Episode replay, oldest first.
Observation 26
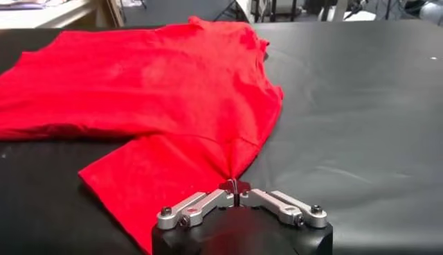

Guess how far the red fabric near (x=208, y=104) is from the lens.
33.2 centimeters

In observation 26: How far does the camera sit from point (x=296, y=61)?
43.6 centimeters

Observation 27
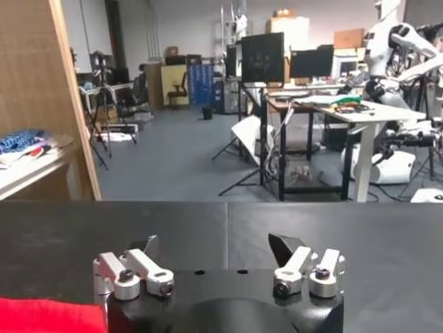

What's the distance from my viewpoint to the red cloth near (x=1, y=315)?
31.6 centimeters

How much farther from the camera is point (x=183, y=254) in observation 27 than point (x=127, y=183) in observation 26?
22.7 centimeters

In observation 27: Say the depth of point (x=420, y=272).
41.7 centimeters

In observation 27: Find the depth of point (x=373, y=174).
260.4 centimeters

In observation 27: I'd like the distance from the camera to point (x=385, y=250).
46.3 centimeters

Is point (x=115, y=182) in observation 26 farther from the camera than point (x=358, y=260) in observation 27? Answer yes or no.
no

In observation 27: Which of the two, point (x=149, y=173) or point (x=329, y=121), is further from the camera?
point (x=329, y=121)

